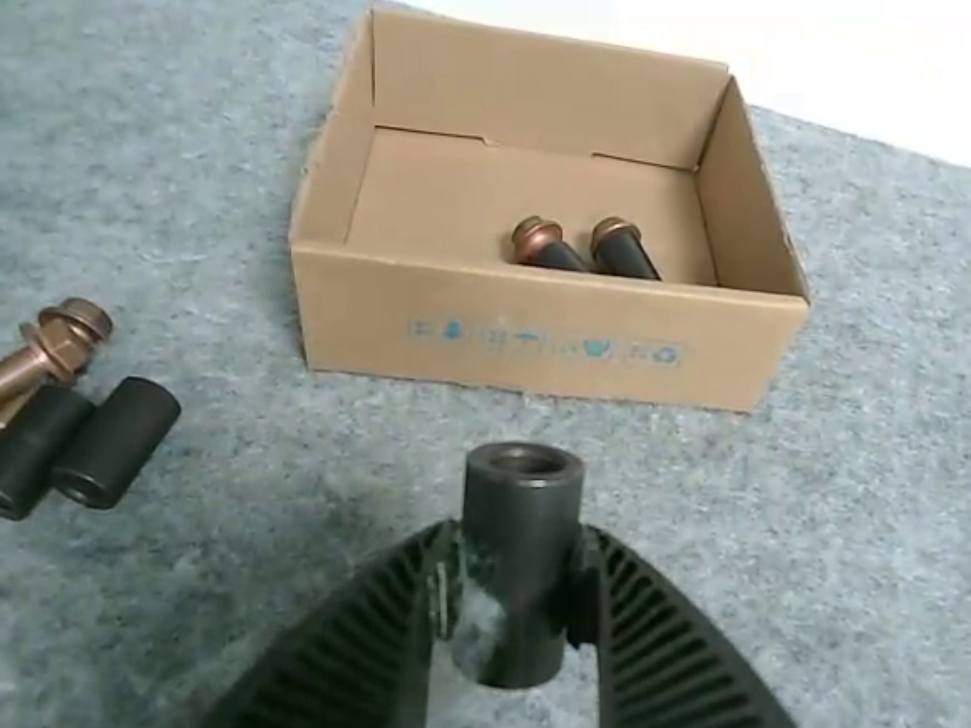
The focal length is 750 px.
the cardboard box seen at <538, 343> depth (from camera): 0.231 metres.
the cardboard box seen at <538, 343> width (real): 0.154 metres.
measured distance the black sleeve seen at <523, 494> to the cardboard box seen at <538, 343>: 0.119 metres.
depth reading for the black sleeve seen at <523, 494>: 0.117 metres.
